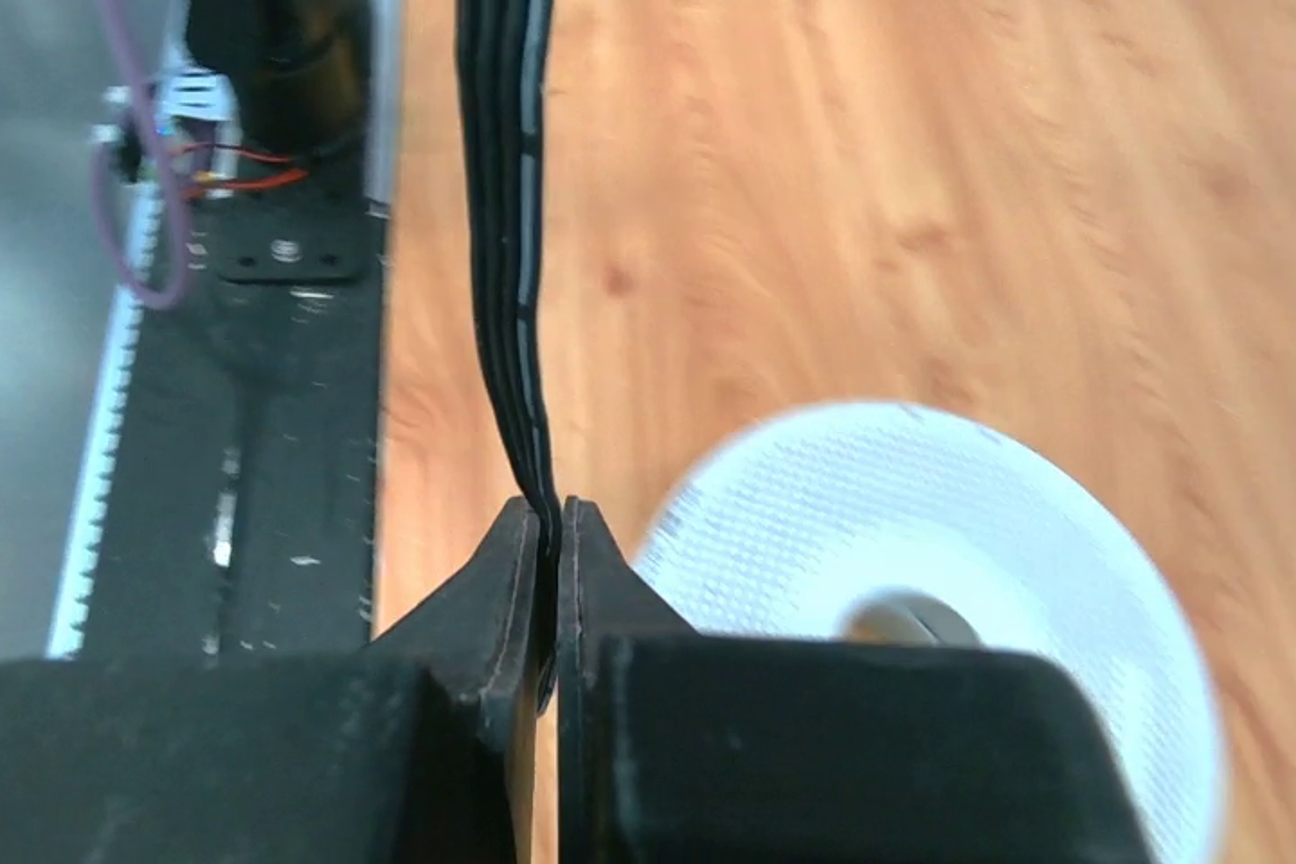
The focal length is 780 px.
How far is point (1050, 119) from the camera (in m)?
0.45
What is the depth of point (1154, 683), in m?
0.26
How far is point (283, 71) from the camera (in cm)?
33.8
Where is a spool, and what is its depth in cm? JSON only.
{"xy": [870, 522], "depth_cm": 27.9}
